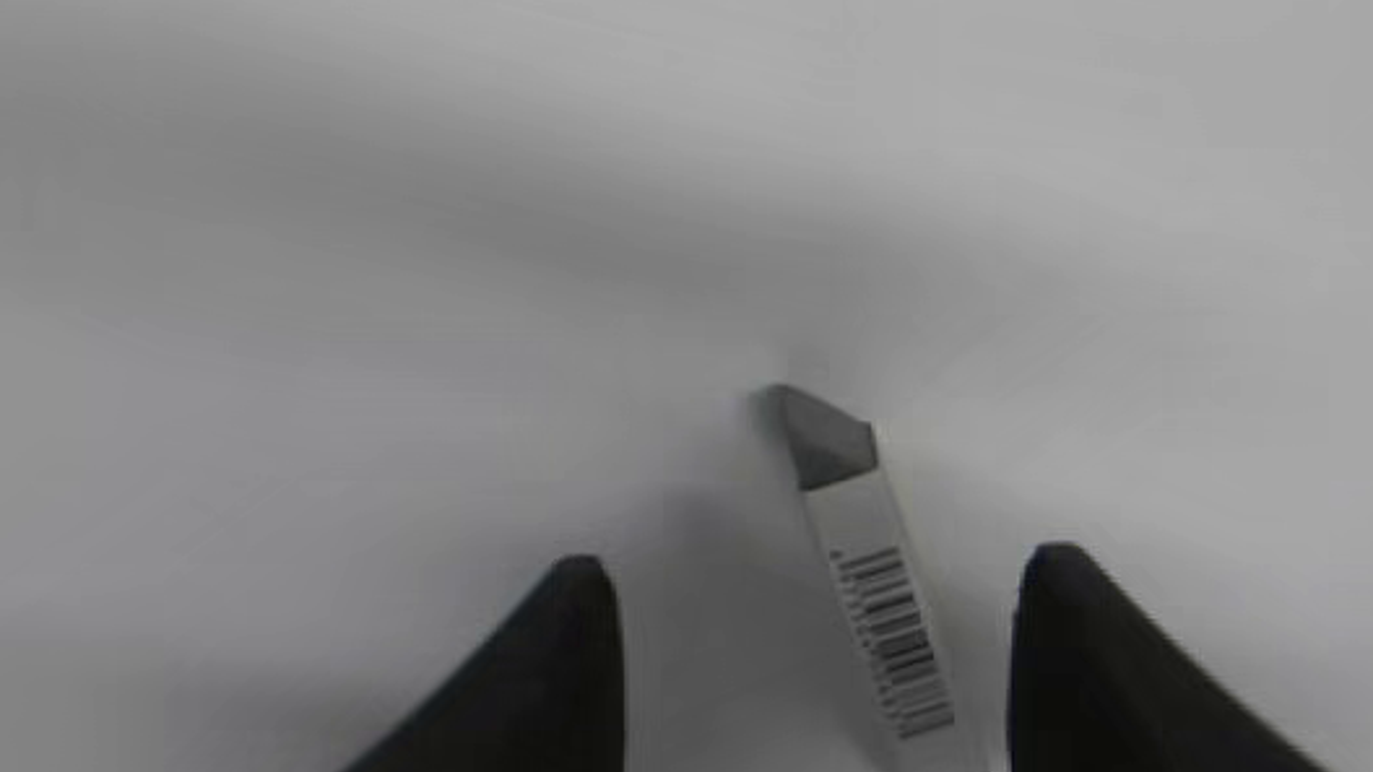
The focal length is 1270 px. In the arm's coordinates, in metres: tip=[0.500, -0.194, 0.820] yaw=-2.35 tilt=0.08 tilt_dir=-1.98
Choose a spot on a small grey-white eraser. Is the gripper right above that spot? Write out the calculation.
Small grey-white eraser: pixel (877, 612)
Going straight down, the gripper lands at: (799, 520)
Offset right in the picture ≈ 0.009 m
Offset up in the picture ≈ -0.012 m
Picture right, in the arm's axes = (cos(yaw), sin(yaw)) = (cos(-2.35), sin(-2.35)) = (-0.703, -0.711)
Picture up, in the arm's axes = (-sin(yaw), cos(yaw)) = (0.711, -0.703)
Move = offset right × picture right + offset up × picture up = 0.009 × (-0.703, -0.711) + (-0.012) × (0.711, -0.703) = (-0.015, 0.002) m
New position = tip + move = (0.500, -0.194) + (-0.015, 0.002) = (0.485, -0.192) m
Length of the move = √((-0.015)² + 0.002²) = 0.015 m
Lined up (within 0.02 m)? 0.015 < 0.02, so yes
